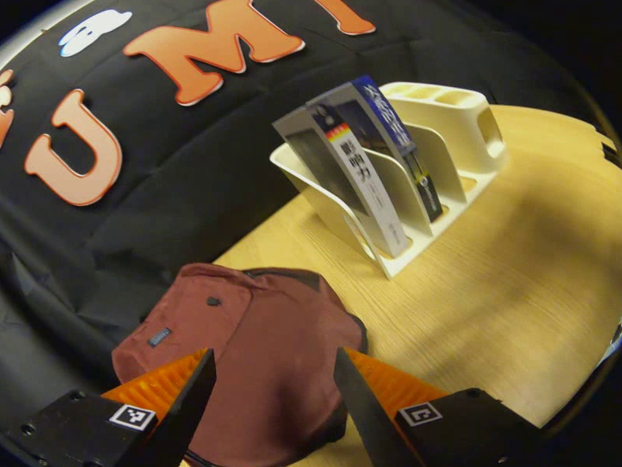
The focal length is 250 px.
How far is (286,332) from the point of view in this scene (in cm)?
23.1

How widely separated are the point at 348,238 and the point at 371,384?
0.898ft

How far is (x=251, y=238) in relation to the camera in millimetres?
643

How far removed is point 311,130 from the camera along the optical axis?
10.51 inches

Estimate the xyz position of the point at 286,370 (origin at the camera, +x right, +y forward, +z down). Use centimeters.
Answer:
(-1.7, 19.5, 14.3)

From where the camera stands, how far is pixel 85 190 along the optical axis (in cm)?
39.9

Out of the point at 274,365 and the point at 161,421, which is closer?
the point at 161,421

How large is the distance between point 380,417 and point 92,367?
0.77m

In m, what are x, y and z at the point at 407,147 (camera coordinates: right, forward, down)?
(0.126, 0.279, -0.124)

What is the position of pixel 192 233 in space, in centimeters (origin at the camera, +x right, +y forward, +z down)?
(-31.5, 60.1, -0.3)

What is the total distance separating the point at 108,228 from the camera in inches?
19.06

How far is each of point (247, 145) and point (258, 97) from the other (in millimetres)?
142

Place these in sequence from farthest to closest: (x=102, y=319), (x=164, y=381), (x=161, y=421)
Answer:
(x=102, y=319)
(x=164, y=381)
(x=161, y=421)

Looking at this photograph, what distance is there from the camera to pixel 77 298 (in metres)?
0.43

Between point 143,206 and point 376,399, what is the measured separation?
2.082ft

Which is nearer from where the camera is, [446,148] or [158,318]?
[446,148]

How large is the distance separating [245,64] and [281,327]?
0.61m

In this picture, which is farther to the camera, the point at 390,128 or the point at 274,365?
the point at 390,128

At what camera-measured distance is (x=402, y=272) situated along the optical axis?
299mm

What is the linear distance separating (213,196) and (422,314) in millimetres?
541

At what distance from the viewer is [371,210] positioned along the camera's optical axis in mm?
285

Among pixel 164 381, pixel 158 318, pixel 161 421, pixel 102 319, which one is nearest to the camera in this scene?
pixel 161 421

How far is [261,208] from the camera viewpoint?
2.141 ft
